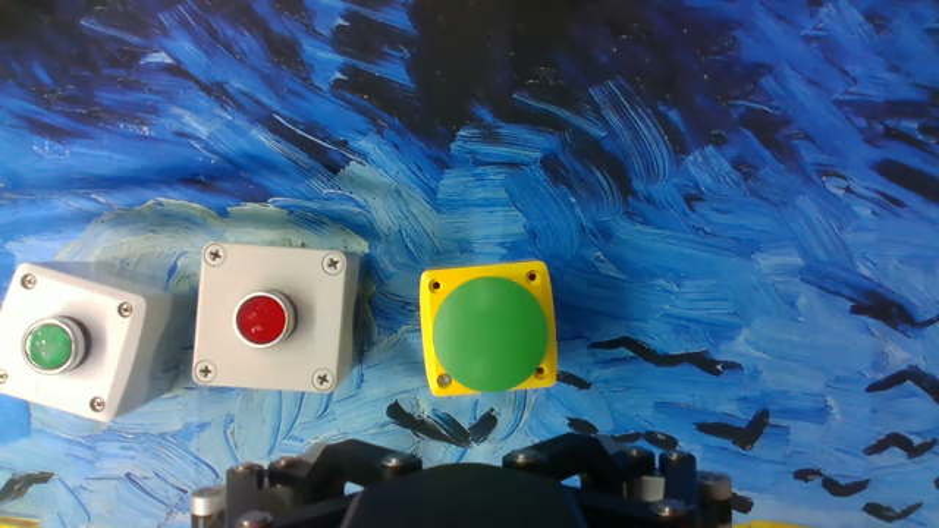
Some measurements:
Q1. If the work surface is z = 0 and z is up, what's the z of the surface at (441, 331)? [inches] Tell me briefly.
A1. It's 3.3 in up.

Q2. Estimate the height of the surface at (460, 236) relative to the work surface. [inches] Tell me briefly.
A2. It's 0.0 in up.

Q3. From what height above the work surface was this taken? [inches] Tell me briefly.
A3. The camera is at 16.6 in.

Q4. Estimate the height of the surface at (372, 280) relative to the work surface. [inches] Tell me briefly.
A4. Its height is 0.0 in.

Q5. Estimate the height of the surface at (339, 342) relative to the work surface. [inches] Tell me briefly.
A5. It's 3.1 in up.

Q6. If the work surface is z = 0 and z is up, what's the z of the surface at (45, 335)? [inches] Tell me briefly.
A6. Its height is 3.3 in.

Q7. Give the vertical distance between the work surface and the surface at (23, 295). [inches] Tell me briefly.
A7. It's 2.8 in up.

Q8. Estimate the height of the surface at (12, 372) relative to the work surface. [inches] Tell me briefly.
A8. It's 2.8 in up.

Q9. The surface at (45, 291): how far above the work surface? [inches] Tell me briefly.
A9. Its height is 2.8 in.

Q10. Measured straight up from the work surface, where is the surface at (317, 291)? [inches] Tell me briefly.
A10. It's 3.2 in up.

